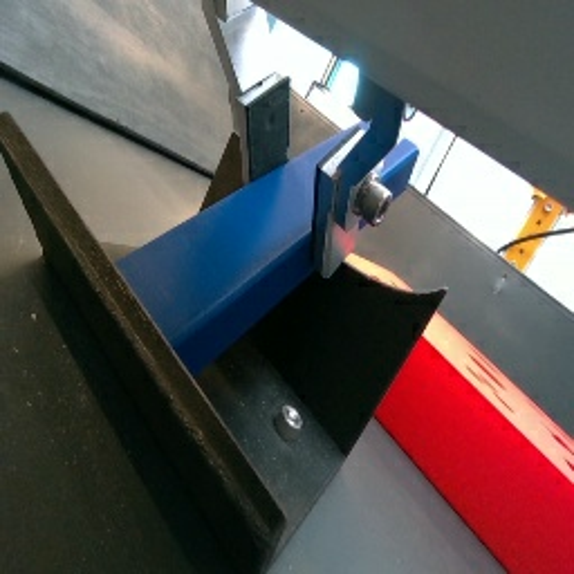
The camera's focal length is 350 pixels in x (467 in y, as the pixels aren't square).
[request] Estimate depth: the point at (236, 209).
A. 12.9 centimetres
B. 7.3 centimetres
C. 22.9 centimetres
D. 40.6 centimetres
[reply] A
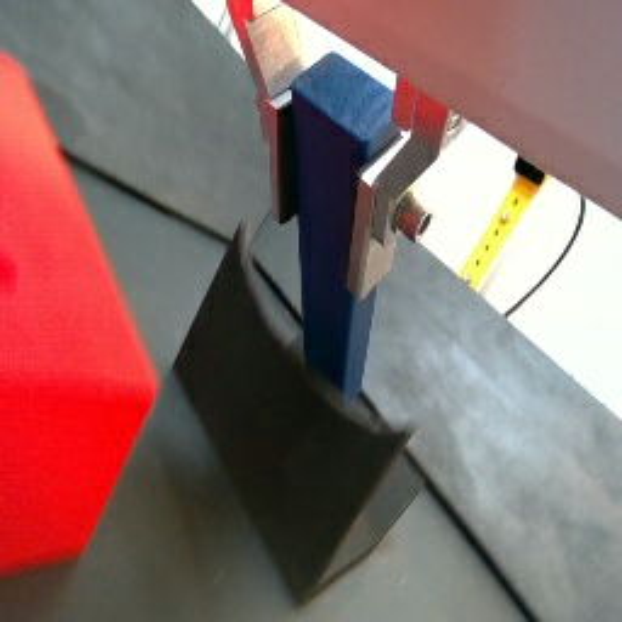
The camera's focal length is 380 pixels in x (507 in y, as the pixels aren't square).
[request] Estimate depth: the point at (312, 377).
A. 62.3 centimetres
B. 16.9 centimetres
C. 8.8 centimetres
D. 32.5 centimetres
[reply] B
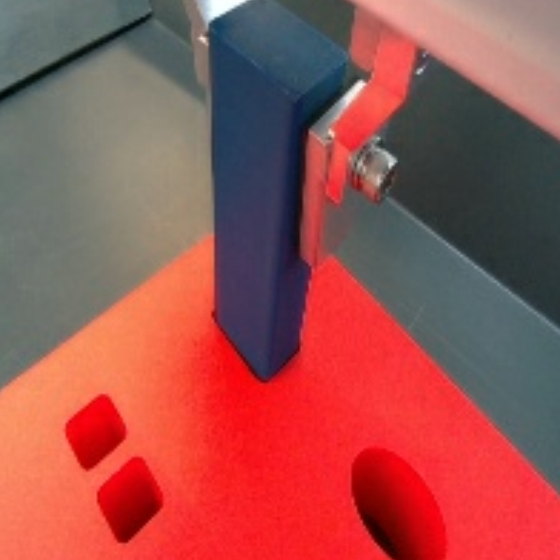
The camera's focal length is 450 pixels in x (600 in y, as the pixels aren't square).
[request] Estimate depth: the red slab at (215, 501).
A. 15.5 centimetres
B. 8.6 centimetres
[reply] A
